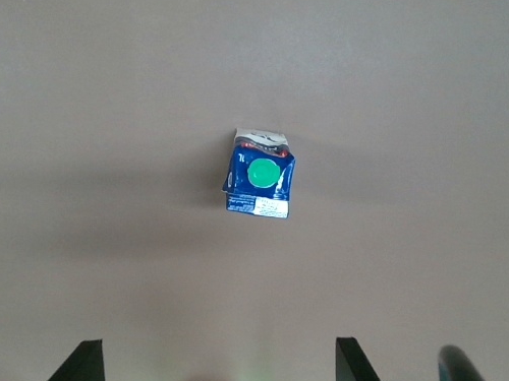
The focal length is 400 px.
Need depth of the green cap from the camera.
[A] 0.433m
[B] 0.809m
A
Can the hand, opened 0.08m, get around the green cap?
[A] No
[B] Yes
B
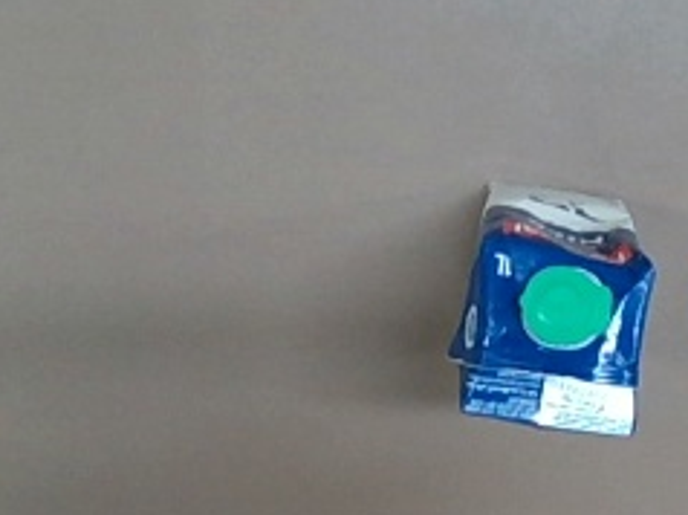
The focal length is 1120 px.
Need depth of the green cap from the camera.
[A] 0.922m
[B] 0.435m
B
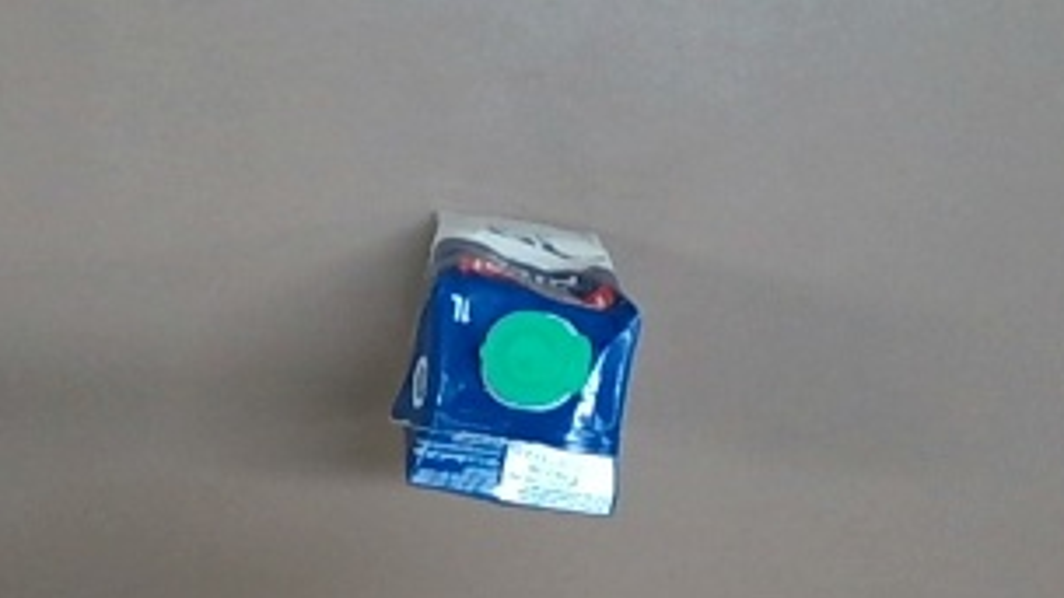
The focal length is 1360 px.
Need depth of the green cap from the camera.
[A] 0.313m
[B] 0.441m
B
